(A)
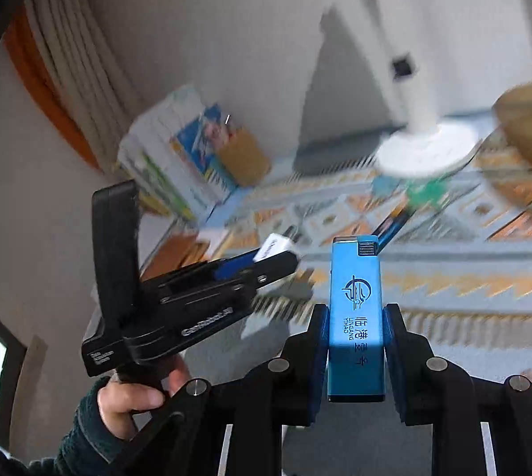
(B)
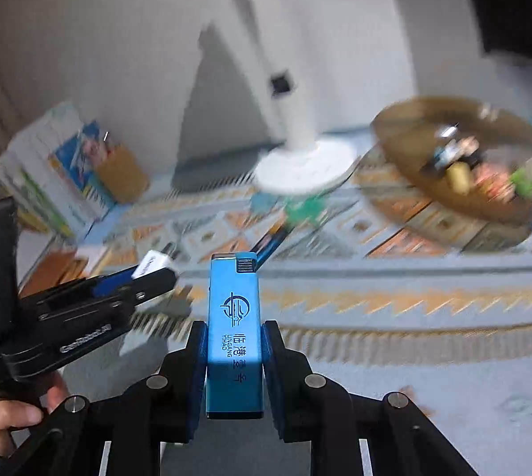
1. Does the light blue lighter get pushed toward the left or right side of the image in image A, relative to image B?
right
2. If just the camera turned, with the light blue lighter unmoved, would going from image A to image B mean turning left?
no
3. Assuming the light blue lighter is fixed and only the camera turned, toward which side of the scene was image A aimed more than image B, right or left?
left
